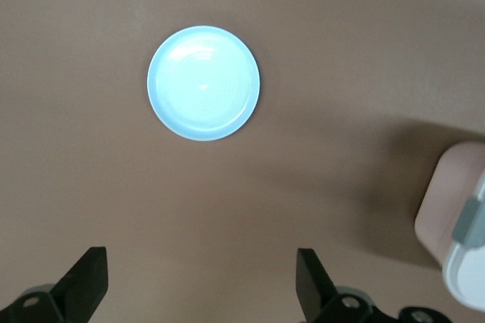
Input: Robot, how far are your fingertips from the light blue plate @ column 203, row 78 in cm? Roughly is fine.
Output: 41 cm
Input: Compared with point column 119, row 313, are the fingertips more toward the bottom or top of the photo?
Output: top
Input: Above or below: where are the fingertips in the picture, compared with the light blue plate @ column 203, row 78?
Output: below
